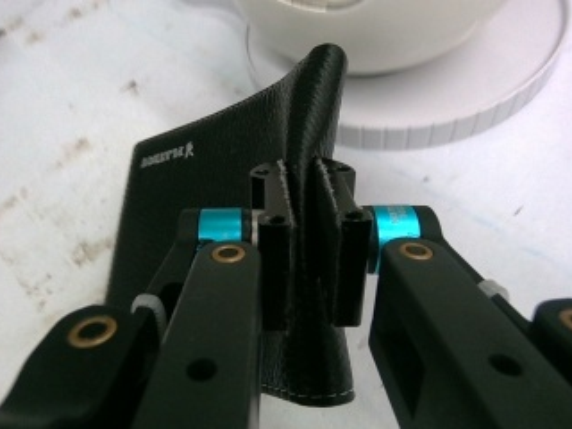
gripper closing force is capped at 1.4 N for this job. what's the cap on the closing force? the closing force is capped at 1.4 N.
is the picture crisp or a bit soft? a bit soft
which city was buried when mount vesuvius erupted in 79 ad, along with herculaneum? pompeii was buried along with herculaneum in that eruption.
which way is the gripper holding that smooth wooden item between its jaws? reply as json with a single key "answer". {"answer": "it isn't wooden, the item between the jaws looks like textured black leather, and it's pinched from the left and right"}
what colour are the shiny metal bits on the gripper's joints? bright blue
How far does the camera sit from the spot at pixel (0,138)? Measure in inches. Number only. 9.6
